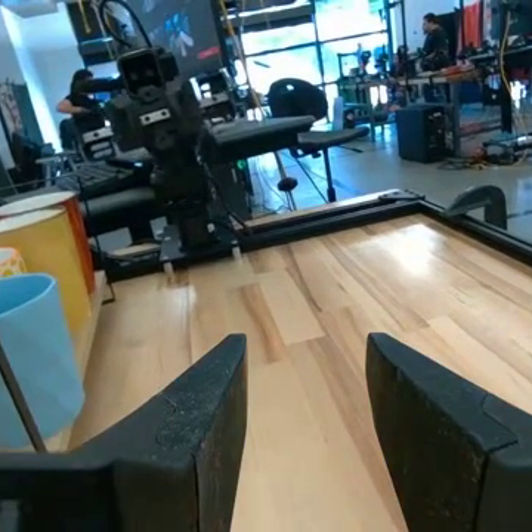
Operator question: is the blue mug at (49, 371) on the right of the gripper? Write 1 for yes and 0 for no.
0
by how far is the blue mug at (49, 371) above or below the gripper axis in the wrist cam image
down: 0.117 m
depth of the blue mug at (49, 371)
0.312 m
